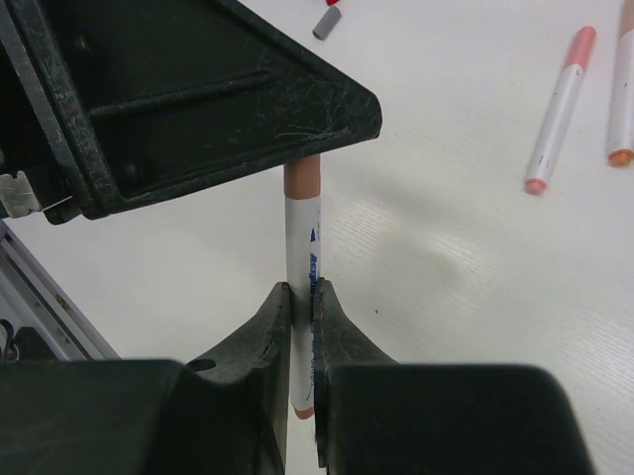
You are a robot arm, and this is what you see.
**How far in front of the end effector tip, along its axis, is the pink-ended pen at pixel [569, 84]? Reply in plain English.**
168 mm or so.

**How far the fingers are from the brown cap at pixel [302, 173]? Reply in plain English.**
About 47 mm from the brown cap at pixel [302, 173].

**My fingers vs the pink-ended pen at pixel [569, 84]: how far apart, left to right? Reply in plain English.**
Something like 176 mm to the right.

